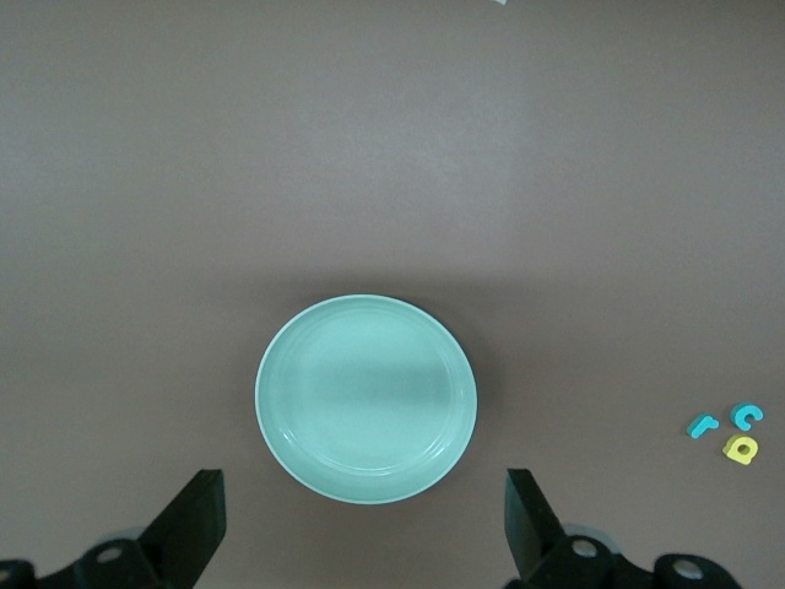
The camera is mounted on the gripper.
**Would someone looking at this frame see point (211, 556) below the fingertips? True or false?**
True.

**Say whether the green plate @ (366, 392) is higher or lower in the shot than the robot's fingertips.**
In the shot, the green plate @ (366, 392) appears higher than the robot's fingertips.

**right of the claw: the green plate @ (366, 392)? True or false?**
False

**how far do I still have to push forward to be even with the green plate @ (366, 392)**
Estimated 27.5 cm.

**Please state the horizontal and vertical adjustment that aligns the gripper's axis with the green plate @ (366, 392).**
It's 1.8 cm left and 4.8 cm down.

